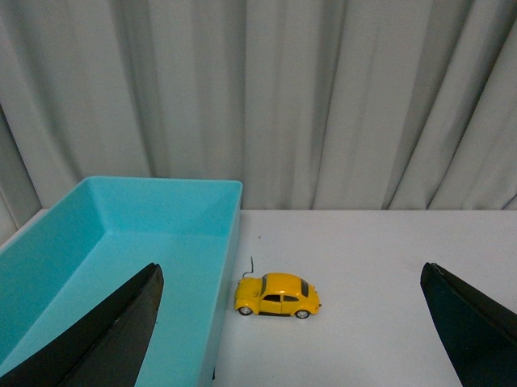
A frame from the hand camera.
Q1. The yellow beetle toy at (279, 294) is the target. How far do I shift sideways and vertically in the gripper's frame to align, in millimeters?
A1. 16 mm to the right, then 219 mm down

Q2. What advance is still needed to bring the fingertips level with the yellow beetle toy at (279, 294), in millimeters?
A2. about 194 mm

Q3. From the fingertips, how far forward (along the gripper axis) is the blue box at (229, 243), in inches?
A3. about 8.9 in

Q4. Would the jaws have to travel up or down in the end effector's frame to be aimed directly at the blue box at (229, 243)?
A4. down

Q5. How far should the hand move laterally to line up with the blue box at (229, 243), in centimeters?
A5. 4.2 cm to the left

